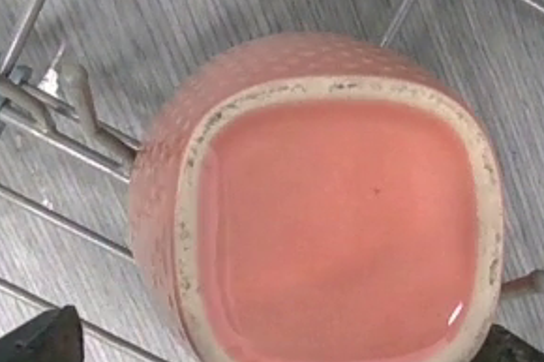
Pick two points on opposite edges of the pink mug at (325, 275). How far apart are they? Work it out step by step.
Actual span ≈ 5.3 cm
Edge pixels: (192, 348), (500, 181)
Apparent span = √((500 - 192)² + (348 - 181)²) = 350 px
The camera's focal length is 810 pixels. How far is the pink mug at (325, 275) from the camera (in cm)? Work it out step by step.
Depth = focal length × actual span / apparent span = 810 × 5.3 / 350 = 12.3 cm
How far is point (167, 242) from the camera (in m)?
0.122
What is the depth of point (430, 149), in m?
0.120
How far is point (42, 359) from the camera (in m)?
0.125
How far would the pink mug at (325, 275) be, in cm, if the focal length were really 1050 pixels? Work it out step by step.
Depth = focal length × actual span / apparent span = 1050 × 5.3 / 350 = 15.9 cm
